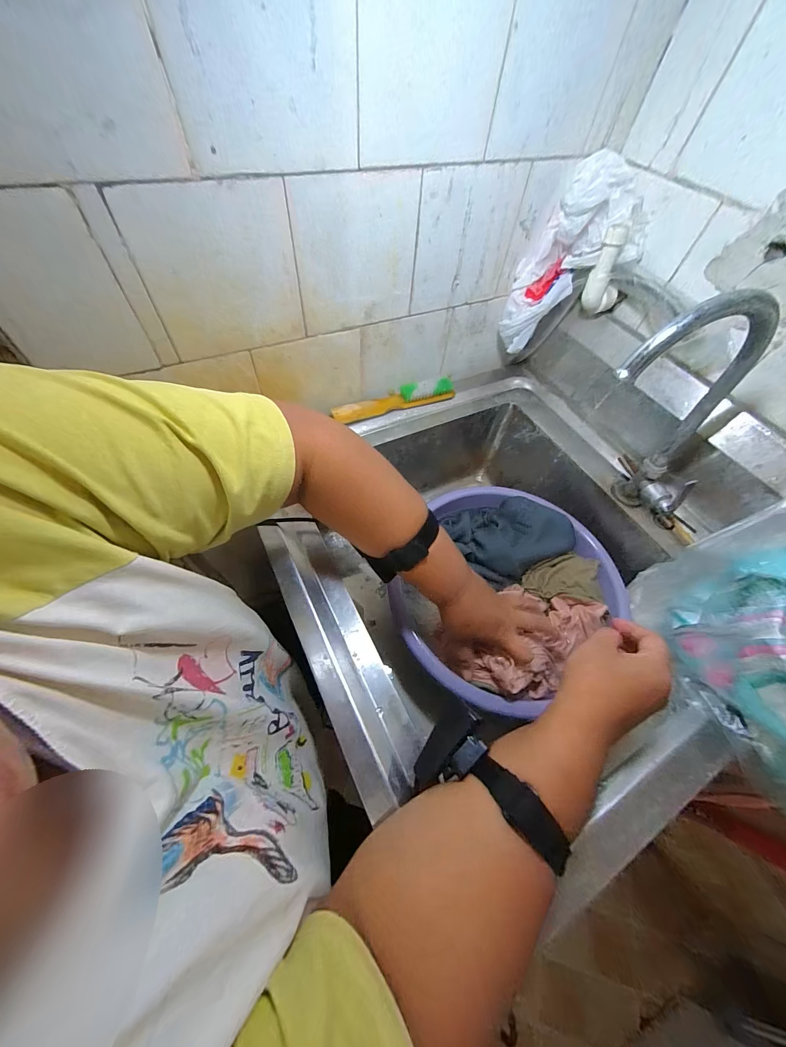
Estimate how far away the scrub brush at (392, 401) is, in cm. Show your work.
Edge pixels: (332, 417), (453, 386)
Physical span across the line of sight ~ 19.9 cm
Apparent span = sqrt((453 - 332)**2 + (417 - 386)**2) = 125 px
Focal length ~ 340 px
Depth = focal length * physical span / apparent span = 340 * 19.9 / 125 = 54.1 cm
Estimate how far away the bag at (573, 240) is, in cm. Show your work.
Edge pixels: (620, 154), (511, 358)
Physical span across the line of sight ~ 33.2 cm
Apparent span = sqrt((620 - 511)**2 + (358 - 154)**2) = 231 px
Depth = focal length * physical span / apparent span = 340 * 33.2 / 231 = 48.9 cm
